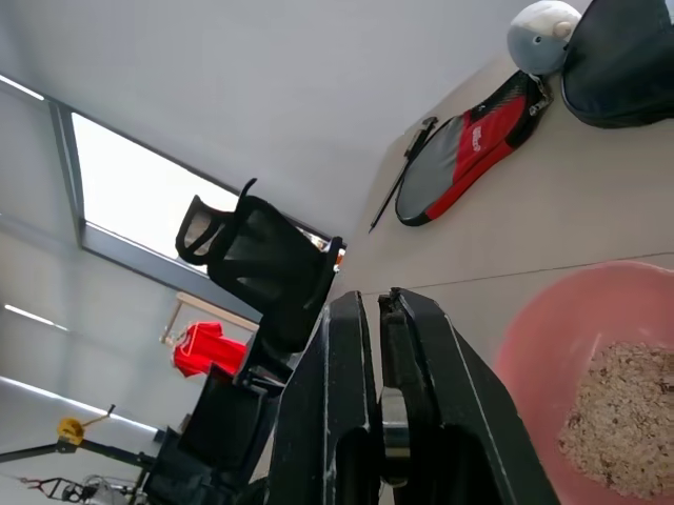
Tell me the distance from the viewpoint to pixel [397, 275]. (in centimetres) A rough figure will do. Approx. 58 centimetres.
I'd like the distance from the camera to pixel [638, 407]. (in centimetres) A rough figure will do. Approx. 21 centimetres.
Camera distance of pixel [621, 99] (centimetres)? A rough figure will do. Approx. 31 centimetres.
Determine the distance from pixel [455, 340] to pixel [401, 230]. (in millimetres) Approx. 577 millimetres.
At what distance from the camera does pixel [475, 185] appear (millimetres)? Approx. 495 millimetres.
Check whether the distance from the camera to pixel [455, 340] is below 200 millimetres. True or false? True.
